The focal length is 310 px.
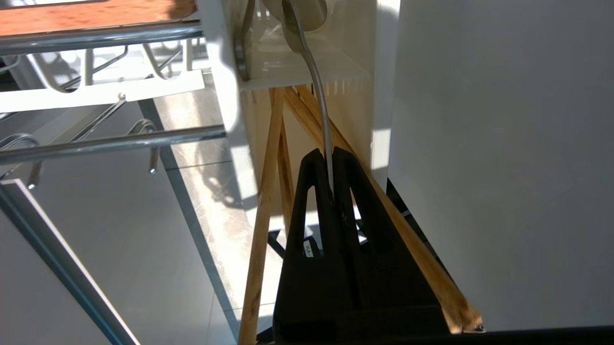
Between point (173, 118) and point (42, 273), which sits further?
point (173, 118)

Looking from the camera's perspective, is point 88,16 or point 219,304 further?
point 219,304

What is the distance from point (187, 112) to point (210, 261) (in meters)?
0.467

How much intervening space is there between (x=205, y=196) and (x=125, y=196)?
342mm

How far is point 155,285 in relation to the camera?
0.577 m

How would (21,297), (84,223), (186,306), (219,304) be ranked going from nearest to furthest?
(21,297) < (84,223) < (186,306) < (219,304)

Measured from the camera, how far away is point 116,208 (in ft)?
1.641

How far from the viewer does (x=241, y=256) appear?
0.986 metres

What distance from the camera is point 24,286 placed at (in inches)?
12.41

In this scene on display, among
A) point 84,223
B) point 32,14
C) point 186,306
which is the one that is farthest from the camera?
point 186,306

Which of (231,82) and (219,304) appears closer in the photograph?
(231,82)

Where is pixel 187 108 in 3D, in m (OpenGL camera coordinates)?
(-0.274, 0.161, -0.729)

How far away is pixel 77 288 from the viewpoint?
382mm

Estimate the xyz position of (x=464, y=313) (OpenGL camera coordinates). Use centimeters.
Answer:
(5.9, -5.0, -11.3)

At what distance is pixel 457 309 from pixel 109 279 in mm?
483

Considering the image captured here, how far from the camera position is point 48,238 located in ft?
1.154

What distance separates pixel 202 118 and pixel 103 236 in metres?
0.378

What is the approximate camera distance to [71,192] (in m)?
0.402

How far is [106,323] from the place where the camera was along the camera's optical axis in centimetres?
42.3

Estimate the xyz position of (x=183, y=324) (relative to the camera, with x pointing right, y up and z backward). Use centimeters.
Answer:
(-26.2, -32.0, -67.1)

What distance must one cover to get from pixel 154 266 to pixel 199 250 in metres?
0.274

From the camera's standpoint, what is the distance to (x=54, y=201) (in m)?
0.370

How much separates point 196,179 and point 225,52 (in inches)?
30.12
